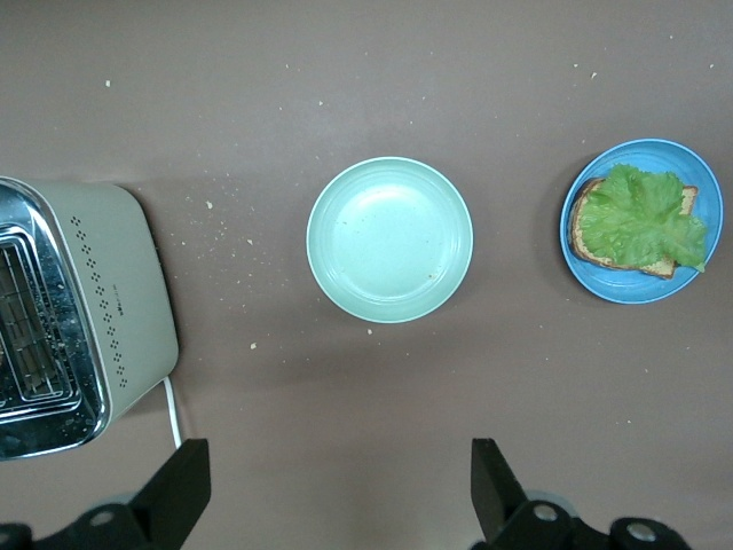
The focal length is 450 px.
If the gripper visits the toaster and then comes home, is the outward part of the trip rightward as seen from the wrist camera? no
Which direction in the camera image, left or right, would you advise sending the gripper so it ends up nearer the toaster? left
